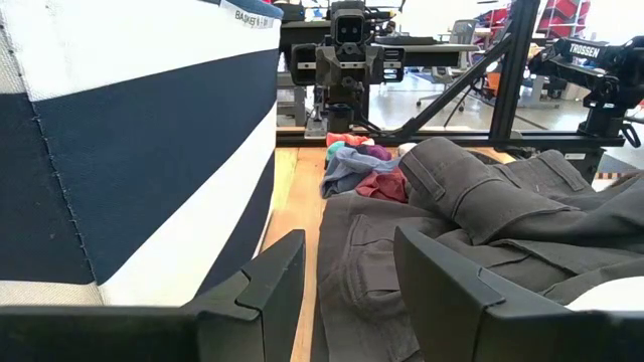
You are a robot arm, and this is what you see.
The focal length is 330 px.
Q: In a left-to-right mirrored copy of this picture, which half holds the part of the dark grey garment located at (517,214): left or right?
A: left
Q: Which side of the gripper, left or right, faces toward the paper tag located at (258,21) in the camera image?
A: left
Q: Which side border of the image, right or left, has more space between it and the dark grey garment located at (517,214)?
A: left
